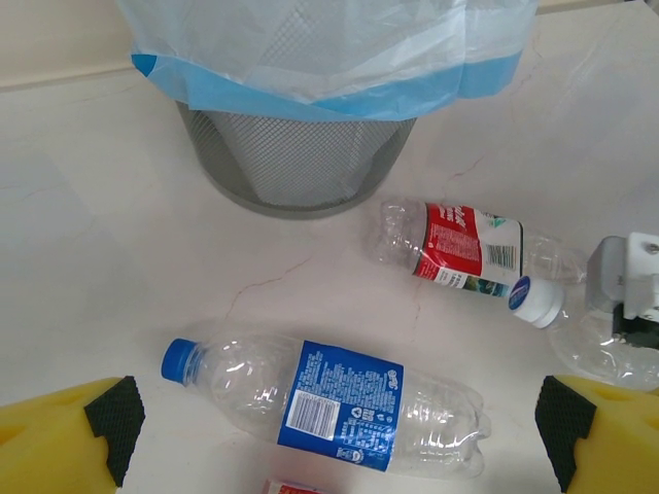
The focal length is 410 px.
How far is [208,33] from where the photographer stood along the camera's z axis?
0.203 m

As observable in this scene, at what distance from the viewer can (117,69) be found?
1.524 feet

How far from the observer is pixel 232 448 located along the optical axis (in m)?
0.292

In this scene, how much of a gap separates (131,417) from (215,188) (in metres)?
0.323

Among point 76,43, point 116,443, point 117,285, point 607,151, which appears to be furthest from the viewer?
point 607,151

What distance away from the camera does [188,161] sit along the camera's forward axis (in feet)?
1.330

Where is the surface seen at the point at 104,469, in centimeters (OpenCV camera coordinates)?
(-4.6, 4.5, 8.1)

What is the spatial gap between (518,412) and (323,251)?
0.209 metres

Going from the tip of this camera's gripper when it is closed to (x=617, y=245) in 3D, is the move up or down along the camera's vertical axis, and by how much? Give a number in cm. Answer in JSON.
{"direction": "up", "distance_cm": 3.5}

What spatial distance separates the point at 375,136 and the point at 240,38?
153 mm

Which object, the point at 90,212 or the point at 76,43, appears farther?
the point at 76,43

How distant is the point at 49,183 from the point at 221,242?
0.577ft

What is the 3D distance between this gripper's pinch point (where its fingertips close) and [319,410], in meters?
0.191

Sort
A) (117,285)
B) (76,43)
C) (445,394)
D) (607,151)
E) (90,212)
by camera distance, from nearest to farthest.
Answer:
(445,394), (117,285), (90,212), (76,43), (607,151)

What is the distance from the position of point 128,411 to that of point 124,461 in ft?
0.035

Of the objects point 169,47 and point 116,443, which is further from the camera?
point 169,47

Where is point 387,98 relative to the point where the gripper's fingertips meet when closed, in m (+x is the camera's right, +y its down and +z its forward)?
(0.032, -0.121, 0.140)

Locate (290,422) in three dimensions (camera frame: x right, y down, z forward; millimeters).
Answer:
(-26, 117, 267)

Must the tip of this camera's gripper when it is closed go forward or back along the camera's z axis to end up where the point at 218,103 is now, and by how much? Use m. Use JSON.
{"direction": "forward", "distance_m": 0.133}

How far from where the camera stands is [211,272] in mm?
353

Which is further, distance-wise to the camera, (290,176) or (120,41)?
(120,41)

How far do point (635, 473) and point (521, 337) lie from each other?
31.2 centimetres

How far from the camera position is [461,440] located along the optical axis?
0.887 ft

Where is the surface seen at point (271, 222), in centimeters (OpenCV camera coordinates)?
(-5.5, -2.2, 38.1)

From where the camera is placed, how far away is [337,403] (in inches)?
10.78

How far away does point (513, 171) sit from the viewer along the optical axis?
0.438 meters

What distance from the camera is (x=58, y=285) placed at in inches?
13.18
